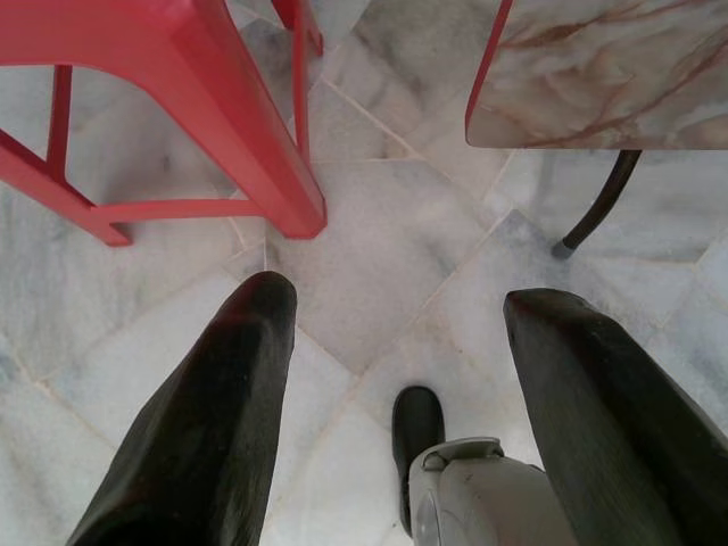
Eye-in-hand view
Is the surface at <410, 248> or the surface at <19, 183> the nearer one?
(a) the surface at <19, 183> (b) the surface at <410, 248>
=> a
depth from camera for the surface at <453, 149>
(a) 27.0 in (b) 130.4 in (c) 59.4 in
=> a
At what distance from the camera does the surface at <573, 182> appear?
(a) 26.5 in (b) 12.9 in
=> a
